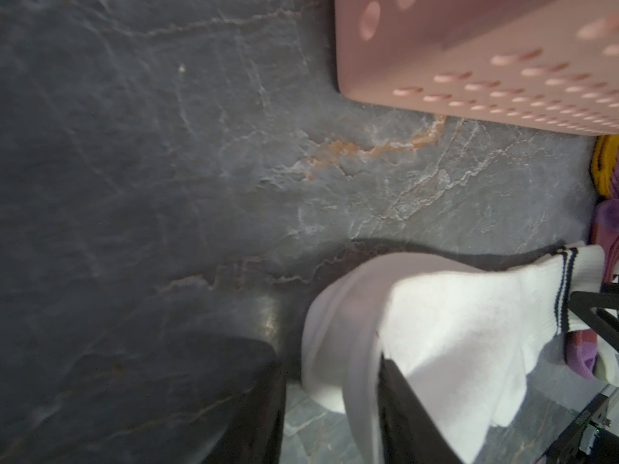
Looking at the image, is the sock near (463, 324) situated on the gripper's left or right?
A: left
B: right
B: right
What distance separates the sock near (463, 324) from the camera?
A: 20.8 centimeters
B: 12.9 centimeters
B: 12.9 centimeters
